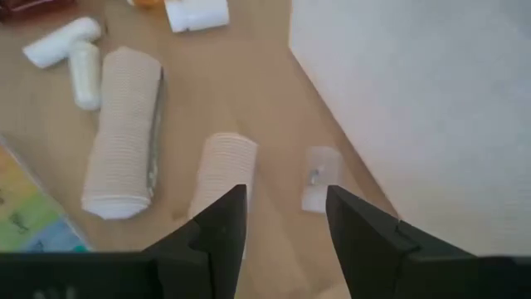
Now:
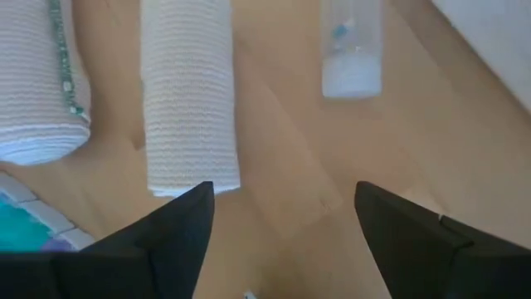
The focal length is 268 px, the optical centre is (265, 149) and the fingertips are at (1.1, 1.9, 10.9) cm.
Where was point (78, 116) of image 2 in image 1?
[149, 193]
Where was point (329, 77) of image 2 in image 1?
[306, 198]
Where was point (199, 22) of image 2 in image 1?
[240, 155]
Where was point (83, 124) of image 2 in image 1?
[148, 198]
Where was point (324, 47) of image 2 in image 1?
[305, 179]
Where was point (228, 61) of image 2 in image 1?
[250, 179]
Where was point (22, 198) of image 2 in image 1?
[85, 241]
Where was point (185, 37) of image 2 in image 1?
[231, 161]
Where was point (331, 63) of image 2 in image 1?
[308, 190]
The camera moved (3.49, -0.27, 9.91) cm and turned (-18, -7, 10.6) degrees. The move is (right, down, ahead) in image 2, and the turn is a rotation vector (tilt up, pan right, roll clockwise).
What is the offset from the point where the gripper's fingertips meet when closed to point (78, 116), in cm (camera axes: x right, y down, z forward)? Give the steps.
In image 1: (149, 193)
Lens distortion: small
Without the rotation = (149, 193) rotated by (18, 7, -10.6) degrees = (189, 125)
Disparity in x = 189 − 78 = 111 px
Pixels from centre = 189 − 265 = -76 px
Depth = (focal length × move right − pixels from centre × move ahead) / disparity = (268 × 3.49 − (-76) × 9.91) / 111 = (935.32 − (-753.16)) / 111 = 1688.48 / 111 = 15.2 cm
Right of the camera = (x − centre x) × depth / focal length = (78 − 265) × 15.2 / 268 = -10.6 cm
Down from the camera = (y − centre y) × depth / focal length = (116 − 149) × 15.2 / 268 = -1.9 cm
Offset = (right, down, depth) − fingertips = (-10.6, -1.9, 15.2) − (1.1, 1.9, 10.9) = (-11.7, -3.8, 4.3) cm
Would closing now pinch that exact spot? no
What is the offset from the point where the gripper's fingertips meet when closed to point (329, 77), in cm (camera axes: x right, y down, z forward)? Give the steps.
In image 1: (306, 198)
Lens distortion: small
Without the rotation = (306, 198) rotated by (18, 7, -10.6) degrees = (341, 102)
Disparity in y = 102 − 77 = 25 px
Pixels from centre = 102 − 149 = -47 px
Depth = (focal length × move down − pixels from centre × move ahead) / disparity = (268 × (-0.27) − (-47) × 9.91) / 25 = (-72.36 − (-465.77)) / 25 = 393.41 / 25 = 15.7 cm
Right of the camera = (x − centre x) × depth / focal length = (329 − 265) × 15.7 / 268 = 3.7 cm
Down from the camera = (y − centre y) × depth / focal length = (77 − 149) × 15.7 / 268 = -4.2 cm
Offset = (right, down, depth) − fingertips = (3.7, -4.2, 15.7) − (1.1, 1.9, 10.9) = (2.6, -6.1, 4.8) cm
Would closing now pinch that exact spot? no
